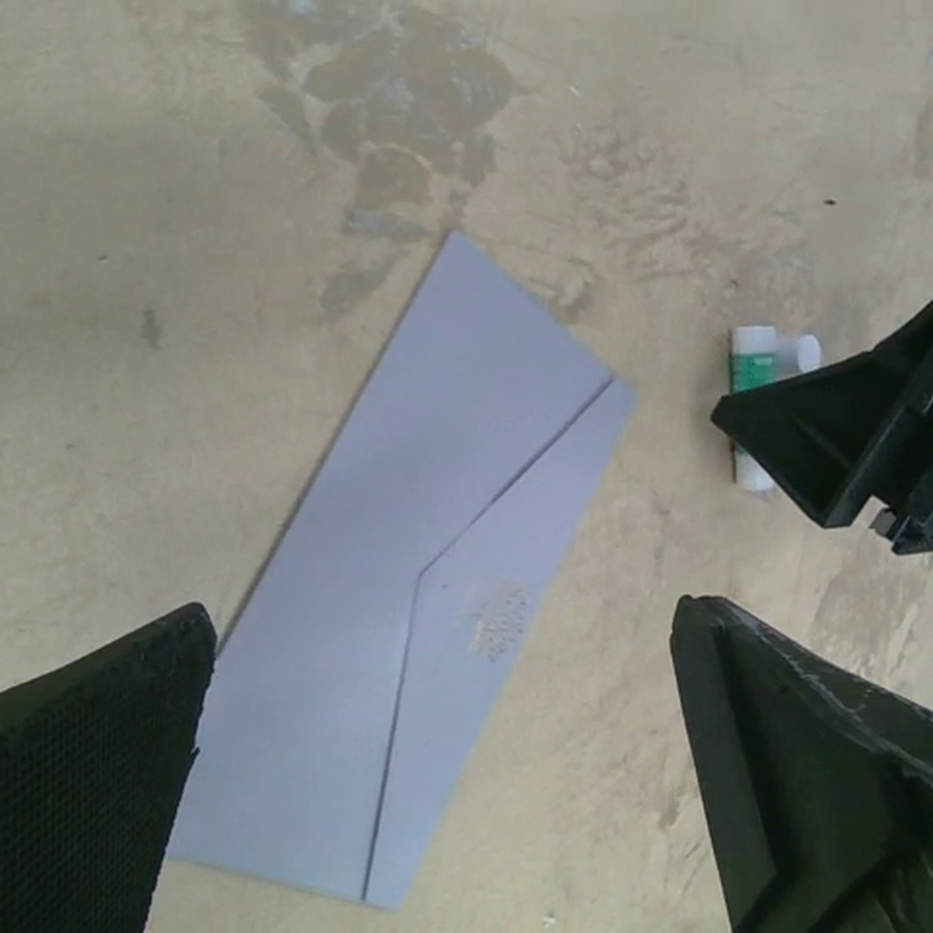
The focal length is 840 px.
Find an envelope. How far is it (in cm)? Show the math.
Position in the image: (393, 603)
Edge pixels: (264, 877), (534, 302)
Apparent size = sqrt((534 - 264)^2 + (877 - 302)^2) = 635 px
Real size ≈ 22.1 cm
Distance from the camera = focal length * real size / apparent size = 840 * 22.1 / 635 = 29.2 cm
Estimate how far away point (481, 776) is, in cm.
32.6
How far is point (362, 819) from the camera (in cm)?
29.3
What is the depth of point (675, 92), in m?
0.35
